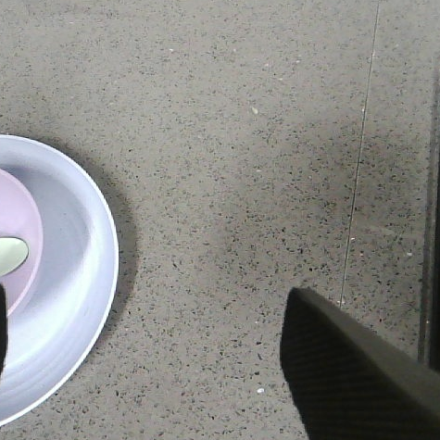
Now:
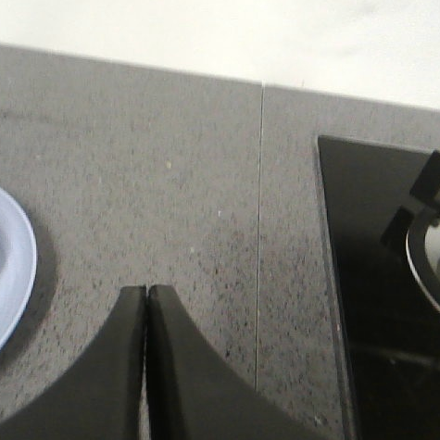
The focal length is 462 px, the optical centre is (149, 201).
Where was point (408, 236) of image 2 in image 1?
out of view
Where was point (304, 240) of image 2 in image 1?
[405, 216]
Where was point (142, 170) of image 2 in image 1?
[224, 119]
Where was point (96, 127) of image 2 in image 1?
[173, 56]
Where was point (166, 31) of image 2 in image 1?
out of view
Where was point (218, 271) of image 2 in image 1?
[302, 255]
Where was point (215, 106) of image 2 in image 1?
[316, 14]
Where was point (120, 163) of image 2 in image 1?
[200, 109]
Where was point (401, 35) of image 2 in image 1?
out of view
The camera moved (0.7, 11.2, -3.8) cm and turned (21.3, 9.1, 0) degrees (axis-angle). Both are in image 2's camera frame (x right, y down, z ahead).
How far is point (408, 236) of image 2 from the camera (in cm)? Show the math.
Match in image 1: out of view, so can't triangulate
Depth ≈ 39.2 cm
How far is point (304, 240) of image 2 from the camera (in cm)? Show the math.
Match in image 1: (405, 216)
Lens distortion: small
Without the rotation = (405, 216) rotated by (-21.3, -9.1, 0) degrees = (332, 391)
Shift in y = 391 - 240 = 151 px
Pixels from centre = 391 - 201 = 190 px
Depth = (focal length * move down - pixels from centre * move ahead) / shift = (462 * 11.2 - 190 * (-3.8)) / 151 = (5174.4 - (-722)) / 151 = 5896.4 / 151 = 39.0 cm
